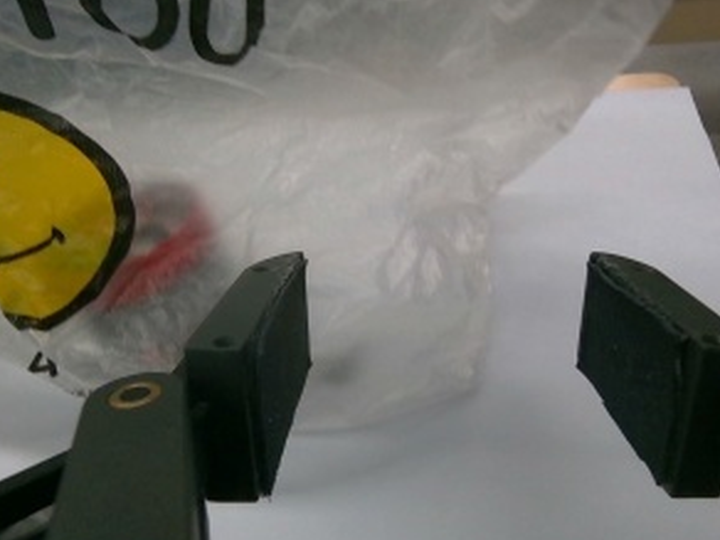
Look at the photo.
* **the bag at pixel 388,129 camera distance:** 21cm
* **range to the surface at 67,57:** 17cm
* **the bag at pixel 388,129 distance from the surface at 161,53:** 8cm
